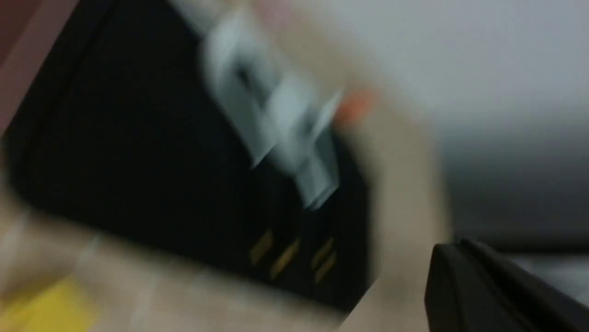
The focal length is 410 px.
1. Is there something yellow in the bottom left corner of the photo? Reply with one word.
Yes
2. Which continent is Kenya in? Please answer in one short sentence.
Kenya is in Africa.
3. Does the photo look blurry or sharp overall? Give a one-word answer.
Blurry
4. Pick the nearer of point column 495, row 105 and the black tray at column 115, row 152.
the black tray at column 115, row 152
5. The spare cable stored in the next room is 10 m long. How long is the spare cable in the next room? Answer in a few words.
10 m long
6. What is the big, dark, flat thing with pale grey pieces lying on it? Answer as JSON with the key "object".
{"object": "black tray"}
